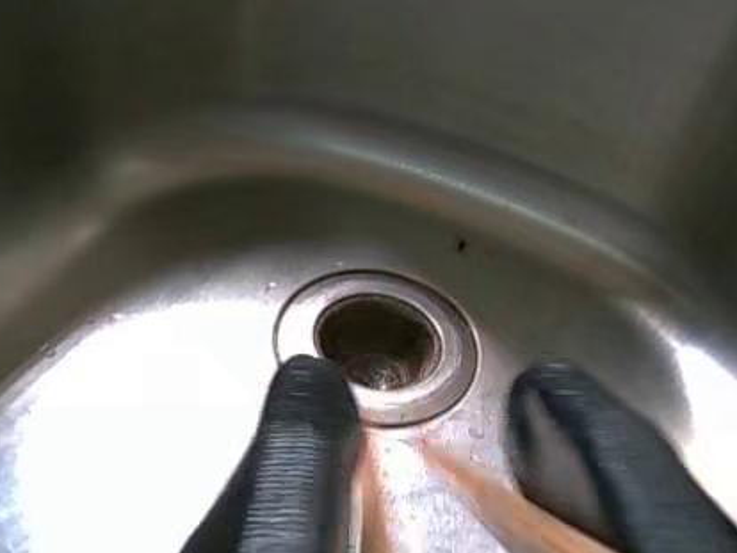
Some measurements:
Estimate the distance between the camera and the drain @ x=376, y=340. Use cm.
37.0 cm
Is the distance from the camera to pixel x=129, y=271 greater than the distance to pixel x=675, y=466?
yes
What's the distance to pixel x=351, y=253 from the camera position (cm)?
40.4 cm
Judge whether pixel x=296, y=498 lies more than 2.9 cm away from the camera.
yes
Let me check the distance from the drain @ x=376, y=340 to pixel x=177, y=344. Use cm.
9.9 cm
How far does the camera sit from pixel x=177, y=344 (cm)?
34.6 cm
